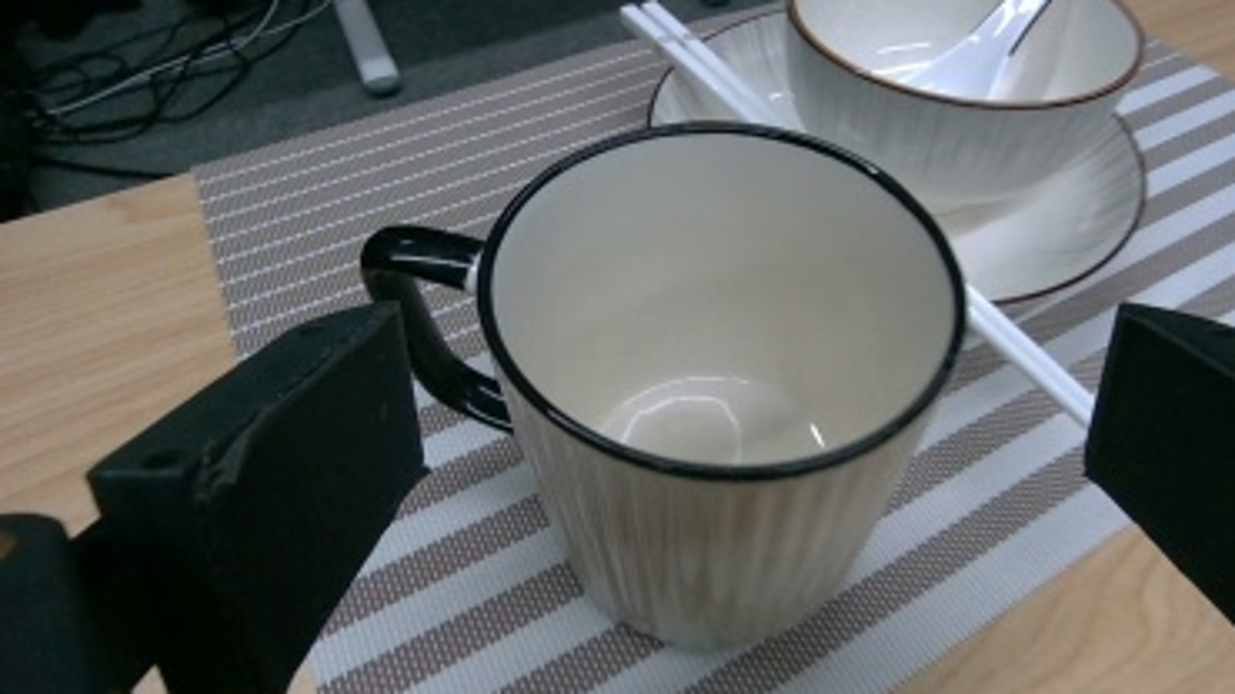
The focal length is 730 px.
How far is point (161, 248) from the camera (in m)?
0.275
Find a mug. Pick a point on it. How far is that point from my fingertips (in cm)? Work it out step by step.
Where the fingertips would meet: pixel (739, 326), depth ≈ 10.8 cm
Mug: pixel (709, 275), depth ≈ 19.6 cm
Ahead = object depth - fingertip depth = 19.6 - 10.8 = 8.8 cm
Right of the fingertips ≈ -0.4 cm
Down from the fingertips ≈ -1.8 cm
Distance = sqrt(ahead^2 + right^2 + down^2) = sqrt(8.8^2 + (-0.4)^2 + (-1.8)^2) = 9.0 cm
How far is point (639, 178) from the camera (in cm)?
16.8
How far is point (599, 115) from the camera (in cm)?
33.4
